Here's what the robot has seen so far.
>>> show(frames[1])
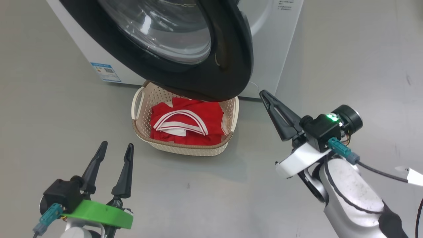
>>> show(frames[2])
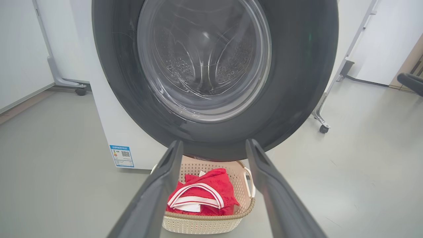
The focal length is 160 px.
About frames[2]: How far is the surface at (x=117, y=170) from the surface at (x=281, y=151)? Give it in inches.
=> about 33.6 in
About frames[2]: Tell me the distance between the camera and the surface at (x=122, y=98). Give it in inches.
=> about 16.4 in
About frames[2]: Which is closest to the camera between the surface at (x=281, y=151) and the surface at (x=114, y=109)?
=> the surface at (x=114, y=109)
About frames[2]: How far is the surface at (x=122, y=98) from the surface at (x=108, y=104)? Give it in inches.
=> about 3.1 in
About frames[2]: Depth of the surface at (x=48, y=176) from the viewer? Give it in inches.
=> about 18.3 in
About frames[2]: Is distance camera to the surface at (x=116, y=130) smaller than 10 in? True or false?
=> false
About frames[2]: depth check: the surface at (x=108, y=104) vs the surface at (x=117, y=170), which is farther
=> the surface at (x=117, y=170)
